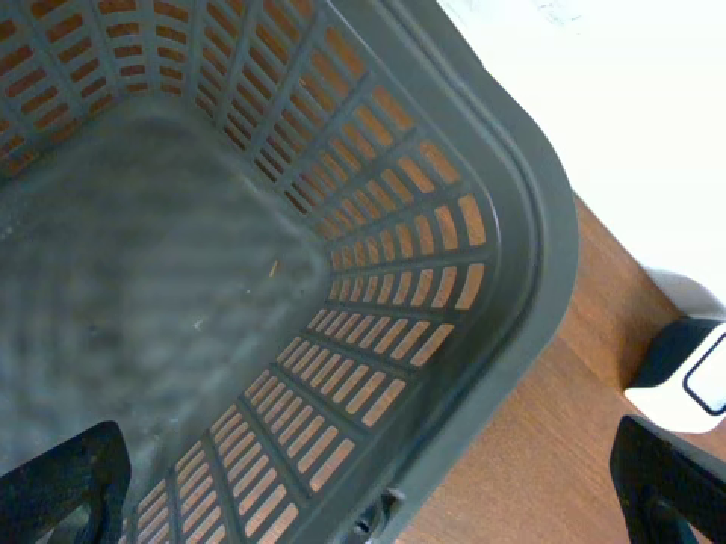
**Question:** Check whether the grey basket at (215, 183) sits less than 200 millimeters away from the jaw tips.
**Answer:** No.

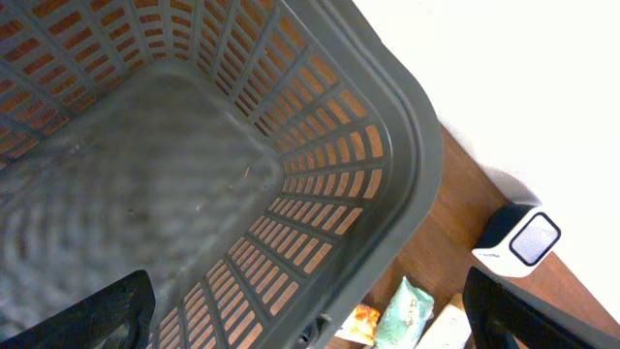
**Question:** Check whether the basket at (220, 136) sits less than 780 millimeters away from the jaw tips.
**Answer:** Yes.

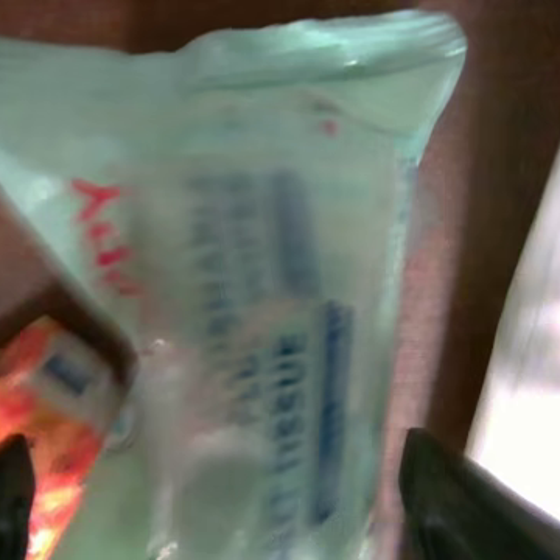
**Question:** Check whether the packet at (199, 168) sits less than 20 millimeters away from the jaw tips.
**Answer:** No.

